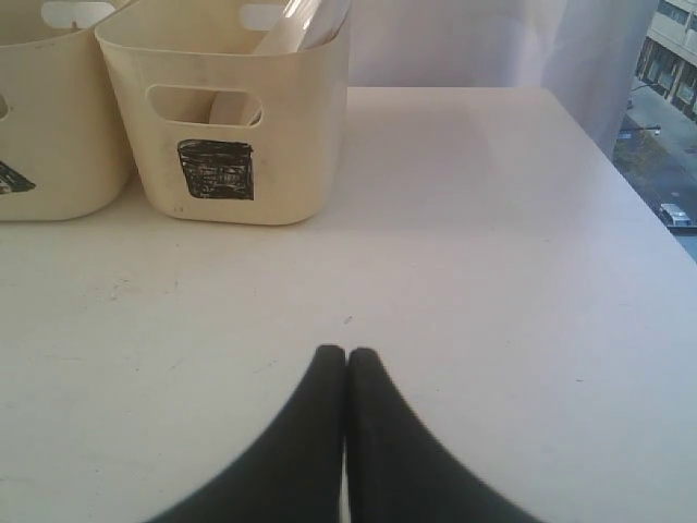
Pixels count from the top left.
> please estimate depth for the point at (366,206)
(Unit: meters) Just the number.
0.473
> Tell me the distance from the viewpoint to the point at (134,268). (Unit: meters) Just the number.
0.409
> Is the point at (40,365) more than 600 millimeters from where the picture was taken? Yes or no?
no
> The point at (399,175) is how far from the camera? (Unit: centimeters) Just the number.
51.6
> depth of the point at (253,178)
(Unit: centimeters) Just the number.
41.2
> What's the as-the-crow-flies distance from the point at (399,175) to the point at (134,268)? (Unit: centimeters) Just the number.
25.1
